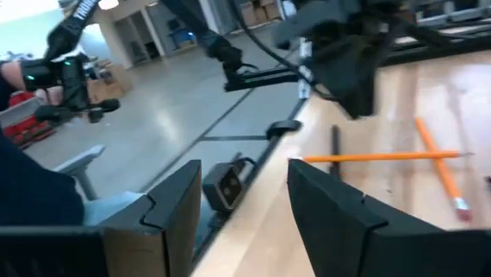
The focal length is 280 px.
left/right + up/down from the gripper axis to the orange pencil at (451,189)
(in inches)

Go 8.2 in to the right and 3.6 in down.

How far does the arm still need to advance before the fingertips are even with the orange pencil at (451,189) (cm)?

Around 12.4 cm to go.

